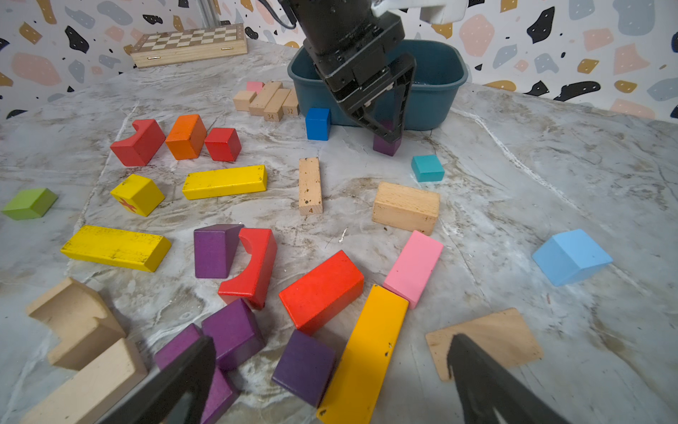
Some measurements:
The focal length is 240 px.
the surface at <298, 67> ↔ the purple cube located at <303, 364> distance: 35.4 centimetres
3D distance between the surface at <562, 350> and the surface at <270, 287>: 22.4 centimetres
depth to the purple cube located at <303, 364>: 14.8 centimetres
further back: the surface at <562, 350> or the surface at <325, 153>: the surface at <325, 153>
distance camera to the surface at <478, 187>: 28.0 centimetres
measured depth of the surface at <270, 287>: 20.9 centimetres
range to the surface at <298, 67>: 35.3 centimetres
the surface at <325, 153> → the surface at <200, 99> length: 27.9 centimetres
